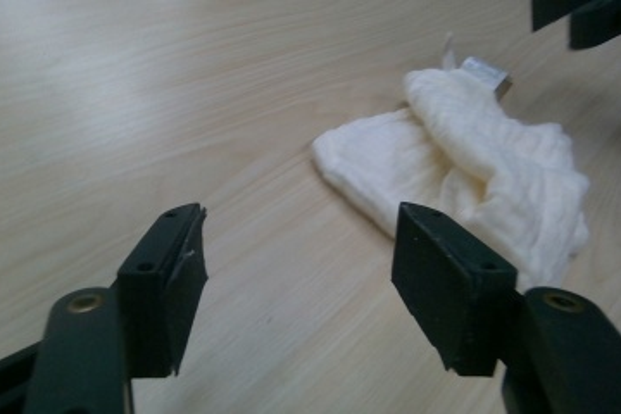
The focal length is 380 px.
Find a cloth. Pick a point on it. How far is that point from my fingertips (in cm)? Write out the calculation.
Where the fingertips would meet: pixel (295, 232), depth ≈ 11.4 cm
Cloth: pixel (485, 163), depth ≈ 19.2 cm
Ahead = object depth − fingertip depth = 19.2 − 11.4 = 7.8 cm
Right of the fingertips ≈ 10.5 cm
Down from the fingertips ≈ -3.0 cm
Straight-line distance = √(ahead² + right² + down²) = √(7.8² + 10.5² + (-3.0)²) = 13.4 cm
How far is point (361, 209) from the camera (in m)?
0.204
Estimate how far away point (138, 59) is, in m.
0.264
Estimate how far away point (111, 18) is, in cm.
29.5
